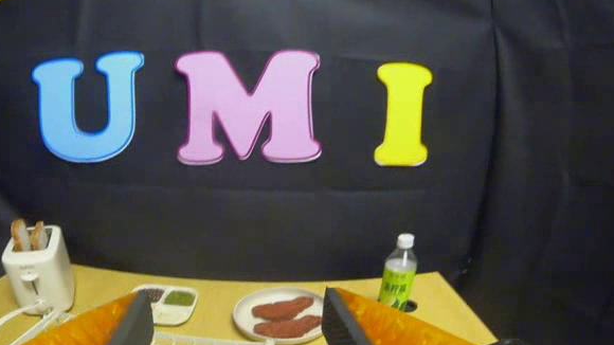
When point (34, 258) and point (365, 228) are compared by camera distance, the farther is point (365, 228).
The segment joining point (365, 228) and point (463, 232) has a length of 34.4 cm.
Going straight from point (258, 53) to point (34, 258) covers 72.0 cm.
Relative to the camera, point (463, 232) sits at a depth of 98.6 cm.
